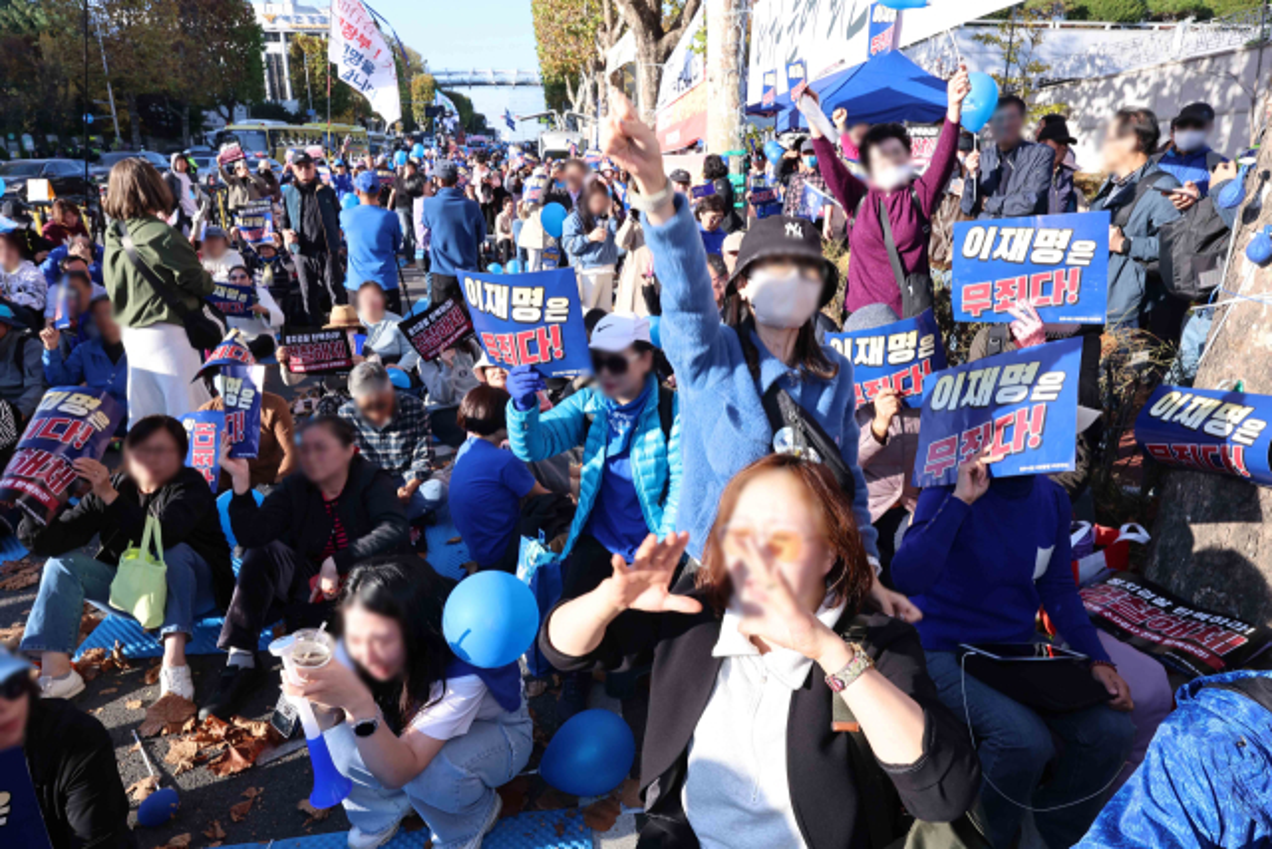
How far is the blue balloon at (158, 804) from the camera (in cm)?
281.2
